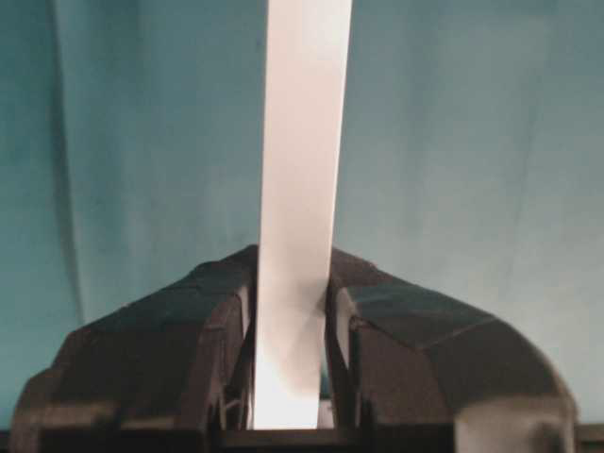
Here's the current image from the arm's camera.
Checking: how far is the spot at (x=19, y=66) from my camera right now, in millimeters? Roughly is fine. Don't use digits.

Four hundred seven millimetres

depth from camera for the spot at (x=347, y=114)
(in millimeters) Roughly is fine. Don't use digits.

Four hundred twenty-eight millimetres

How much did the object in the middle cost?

Can't tell from the photo.

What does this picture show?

A long, pale, straight strip or rod stands upright between two dark gripper fingers, in front of a blurry teal background.

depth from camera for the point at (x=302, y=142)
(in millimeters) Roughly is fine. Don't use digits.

One hundred eighteen millimetres

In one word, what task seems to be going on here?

Grasping

